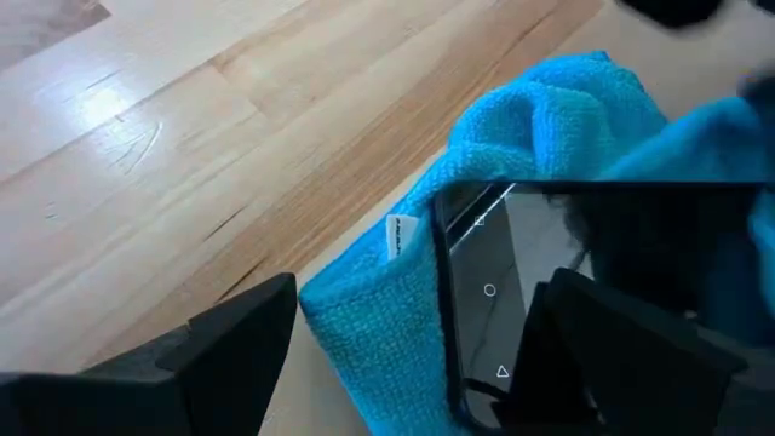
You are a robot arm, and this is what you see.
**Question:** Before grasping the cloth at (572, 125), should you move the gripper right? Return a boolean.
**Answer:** True

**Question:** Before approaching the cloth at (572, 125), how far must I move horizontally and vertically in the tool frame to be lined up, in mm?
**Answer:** Right by 51 mm; up by 41 mm

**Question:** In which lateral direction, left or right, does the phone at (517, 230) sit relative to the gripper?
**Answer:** Right

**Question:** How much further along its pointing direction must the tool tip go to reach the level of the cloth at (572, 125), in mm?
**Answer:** 38 mm

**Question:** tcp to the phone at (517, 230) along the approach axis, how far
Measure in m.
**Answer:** 0.016 m

